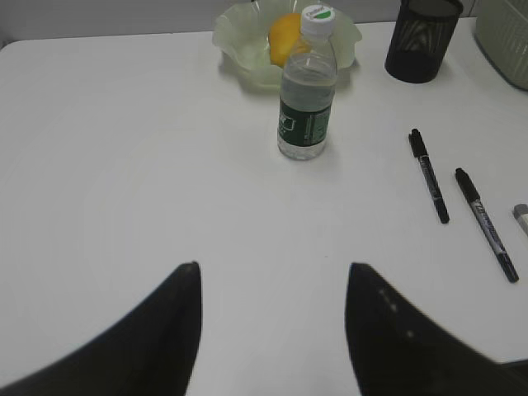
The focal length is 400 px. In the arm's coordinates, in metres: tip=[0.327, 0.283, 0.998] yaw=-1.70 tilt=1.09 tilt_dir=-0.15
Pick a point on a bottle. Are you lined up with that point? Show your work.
Bottle: at (305, 91)
Where the gripper would land if it went straight down: below the image
Offset right in the image ~ 0.042 m
Offset up in the image ~ 0.294 m
Image right, in the arm's axes = (cos(yaw), sin(yaw)) = (cos(-1.70), sin(-1.70)) = (-0.129, -0.992)
Image up, in the arm's axes = (-sin(yaw), cos(yaw)) = (0.992, -0.129)
Move = offset right * image right + offset up * image up = 0.042 * (-0.129, -0.992) + 0.294 * (0.992, -0.129) = (0.286, -0.080) m
New position = tip + move = (0.327, 0.283) + (0.286, -0.080) = (0.613, 0.203) m
Length of the move = sqrt(0.286**2 + (-0.080)**2) = 0.297 m
Lined up (within 0.02 m)? 0.297 >= 0.02, so no
